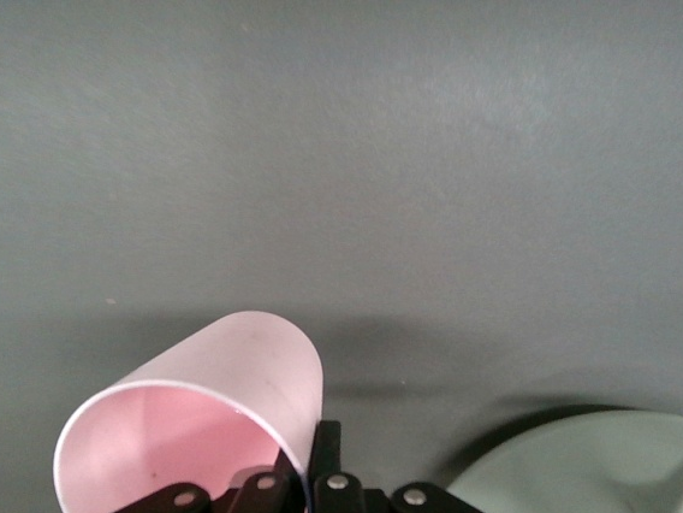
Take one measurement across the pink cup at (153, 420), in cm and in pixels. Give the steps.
True span ~ 8.3 cm
Opposite edges: (63, 431), (321, 402)
Span in the image = sqrt((321 - 63)**2 + (431 - 402)**2) = 260 px
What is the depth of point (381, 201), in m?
0.25
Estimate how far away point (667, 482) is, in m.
0.17
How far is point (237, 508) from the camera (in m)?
0.11
